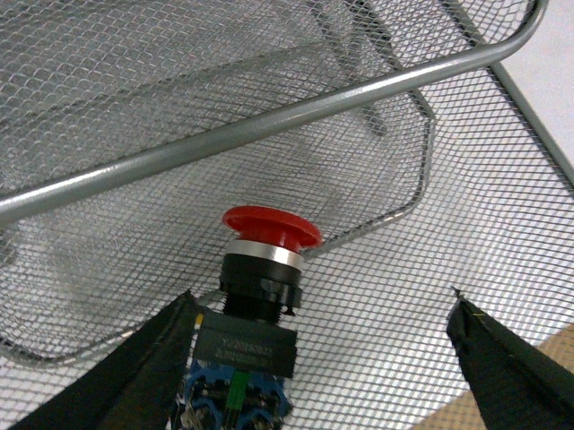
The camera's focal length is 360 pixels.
The lateral offset of the silver rack @ x=268, y=116 from the gripper fingertips is fifteen millimetres left.
The gripper's remaining advance to be level with the button @ x=261, y=295 is twelve millimetres.
The forward offset of the silver rack @ x=268, y=116 from the gripper's fingertips along the tool axis is fifty millimetres.
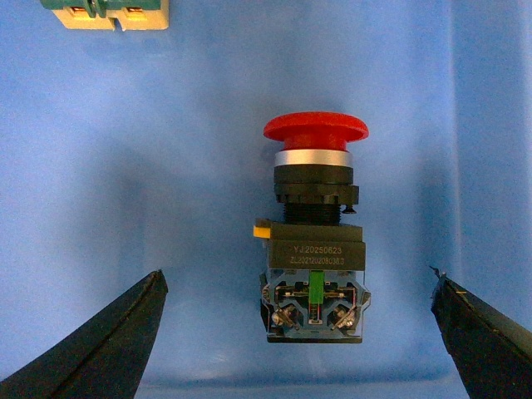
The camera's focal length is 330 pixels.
The lateral offset of the green rectangular block @ x=105, y=12 from the gripper fingertips is seventy millimetres left.
The gripper's remaining advance to be level with the green rectangular block @ x=105, y=12 is sixty-eight millimetres.
The forward offset of the flat blue plastic tray @ x=125, y=184 from the gripper's fingertips along the tool axis is forty-three millimetres.
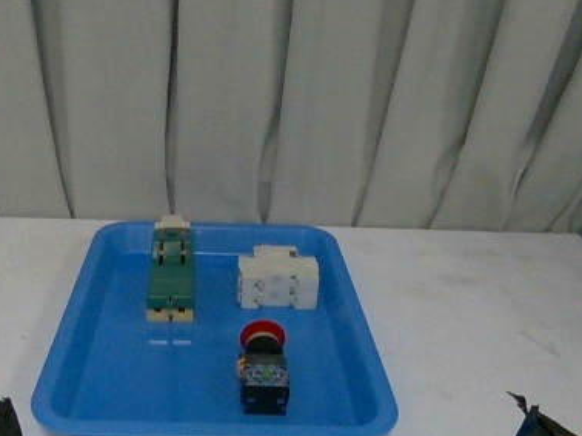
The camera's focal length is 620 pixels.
The lateral offset of the blue tray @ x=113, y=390 from the gripper fingertips is eighty-one millimetres left.
The gripper's remaining advance to be level with the button is two hundred ninety-eight millimetres.
The forward offset of the blue tray from the gripper's fingertips along the tool axis is three hundred nine millimetres.
